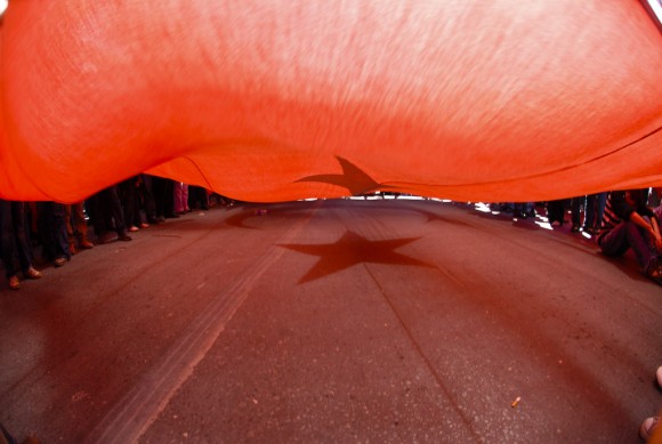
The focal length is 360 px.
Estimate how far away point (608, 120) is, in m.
1.435
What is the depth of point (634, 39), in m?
1.309
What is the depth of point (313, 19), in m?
1.349
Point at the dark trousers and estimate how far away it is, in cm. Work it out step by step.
Pixel: (54, 229)
Edge pixels: (48, 202), (58, 257)
Size in pixels = sqrt((58 - 48)^2 + (257 - 202)^2) = 56 px
True size: about 75.0 cm
Depth = focal length * true size / size in pixels = 360 * 75.0 / 56 = 482.1 cm
